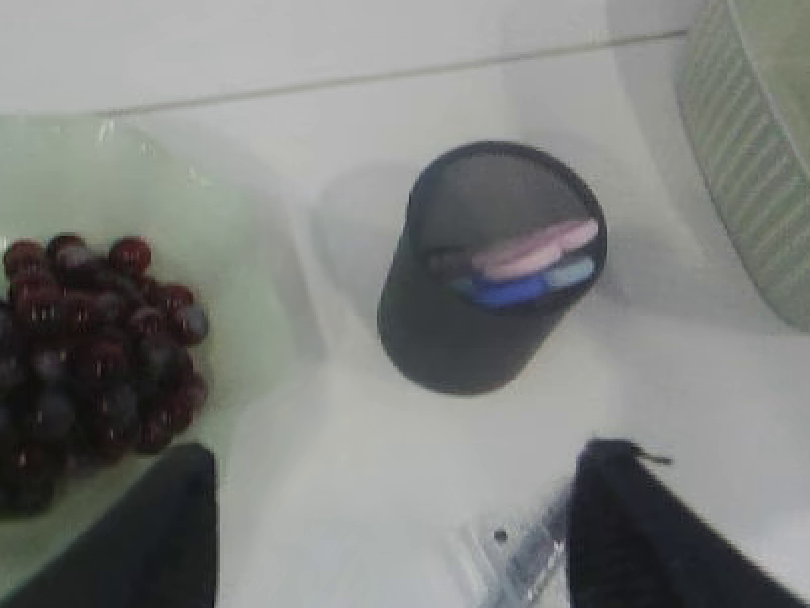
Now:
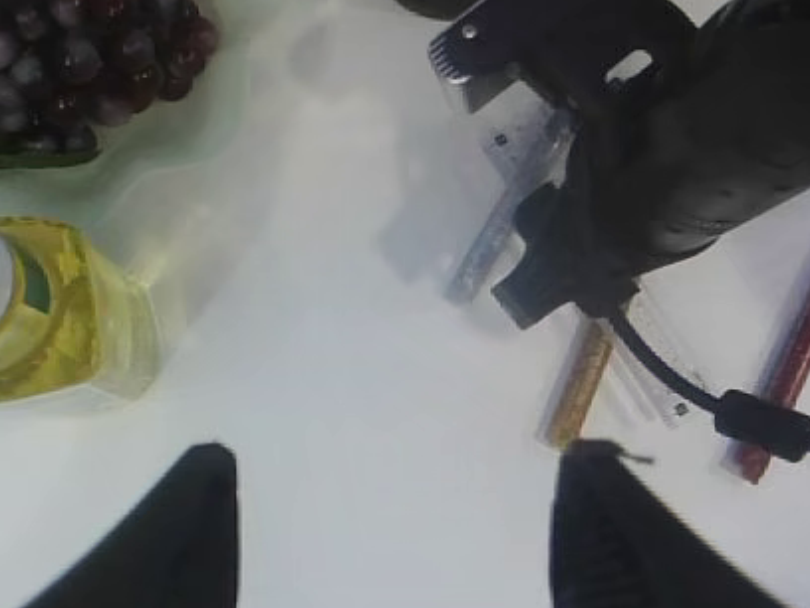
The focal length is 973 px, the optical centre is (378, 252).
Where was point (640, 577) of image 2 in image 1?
on the gripper
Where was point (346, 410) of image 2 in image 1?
out of view
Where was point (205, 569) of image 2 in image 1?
on the gripper
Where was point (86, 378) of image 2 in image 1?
out of view
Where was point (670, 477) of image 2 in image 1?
out of view
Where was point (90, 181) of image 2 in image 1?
[37, 536]
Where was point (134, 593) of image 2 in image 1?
on the gripper
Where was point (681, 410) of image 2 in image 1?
out of view
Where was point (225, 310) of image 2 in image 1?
out of view
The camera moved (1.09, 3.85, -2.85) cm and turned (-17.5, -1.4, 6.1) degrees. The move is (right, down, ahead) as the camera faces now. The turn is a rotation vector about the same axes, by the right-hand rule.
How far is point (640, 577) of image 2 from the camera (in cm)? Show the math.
In image 1: it moves with the camera, so can't triangulate
Depth by eye ≈ 8.7 cm
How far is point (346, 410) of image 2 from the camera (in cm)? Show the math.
In image 1: out of view, so can't triangulate
Depth by eye ≈ 45.2 cm
